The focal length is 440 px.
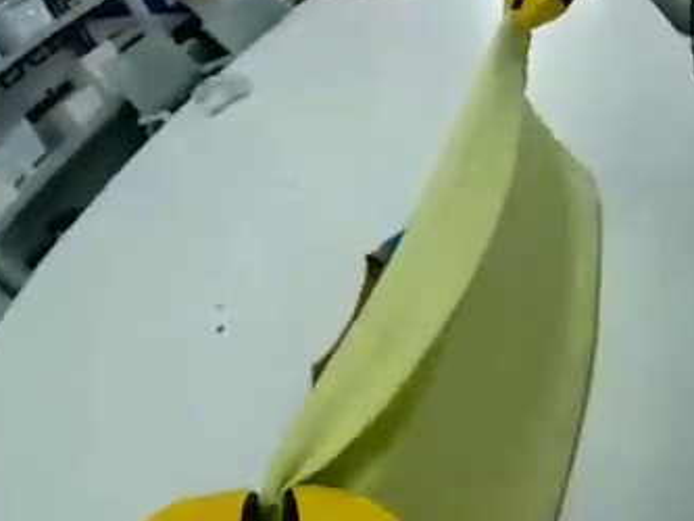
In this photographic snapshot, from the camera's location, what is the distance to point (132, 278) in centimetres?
58.1

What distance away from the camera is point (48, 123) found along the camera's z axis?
194.9 cm

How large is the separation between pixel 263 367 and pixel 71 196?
2.42m

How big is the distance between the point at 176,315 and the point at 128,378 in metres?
0.09

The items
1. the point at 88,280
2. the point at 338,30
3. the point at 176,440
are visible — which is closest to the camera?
the point at 176,440

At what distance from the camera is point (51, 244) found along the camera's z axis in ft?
6.88

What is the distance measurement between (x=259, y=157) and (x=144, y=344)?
35.7 cm

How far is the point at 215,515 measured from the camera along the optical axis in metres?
0.09

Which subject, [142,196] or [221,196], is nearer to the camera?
[221,196]

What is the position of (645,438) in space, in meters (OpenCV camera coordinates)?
(0.207, 0.113, 0.231)

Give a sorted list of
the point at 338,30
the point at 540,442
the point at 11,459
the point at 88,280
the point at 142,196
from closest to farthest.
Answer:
the point at 540,442 → the point at 11,459 → the point at 88,280 → the point at 142,196 → the point at 338,30

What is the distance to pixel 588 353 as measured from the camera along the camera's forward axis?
280mm

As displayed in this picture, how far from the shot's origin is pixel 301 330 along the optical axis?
1.328 feet

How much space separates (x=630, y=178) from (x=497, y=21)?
549mm

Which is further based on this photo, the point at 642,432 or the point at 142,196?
the point at 142,196

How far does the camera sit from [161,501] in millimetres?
317

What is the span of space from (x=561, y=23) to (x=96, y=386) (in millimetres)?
959

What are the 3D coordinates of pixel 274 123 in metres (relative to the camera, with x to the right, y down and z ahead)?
(-0.125, -0.246, 0.761)

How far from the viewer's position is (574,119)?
18.89 inches

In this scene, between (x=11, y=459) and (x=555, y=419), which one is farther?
(x=11, y=459)

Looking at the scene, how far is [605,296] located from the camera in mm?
317

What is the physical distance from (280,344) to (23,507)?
36.5 cm

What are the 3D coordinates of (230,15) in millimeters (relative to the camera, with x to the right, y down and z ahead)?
(-383, -882, 1370)
